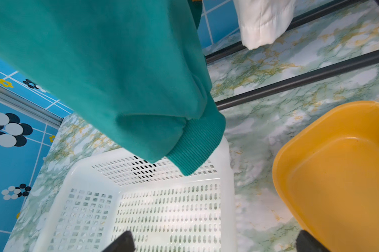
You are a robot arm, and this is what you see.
The yellow tub at 350,179 lies ahead of the gripper tips, along the gripper axis, by 12.4 centimeters.
I need to move sideways to line up with the yellow tub at 350,179, and the move is 18.5 centimeters to the right.
